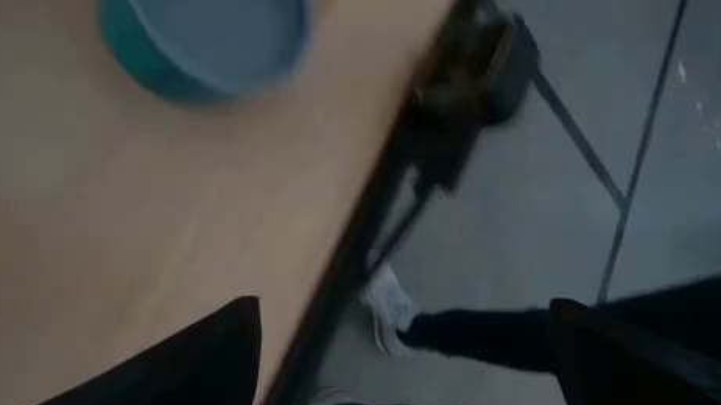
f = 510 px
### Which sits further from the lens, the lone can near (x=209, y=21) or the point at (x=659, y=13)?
the point at (x=659, y=13)

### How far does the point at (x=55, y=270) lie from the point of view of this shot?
16.0 centimeters

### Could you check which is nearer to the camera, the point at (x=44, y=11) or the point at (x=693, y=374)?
the point at (x=693, y=374)

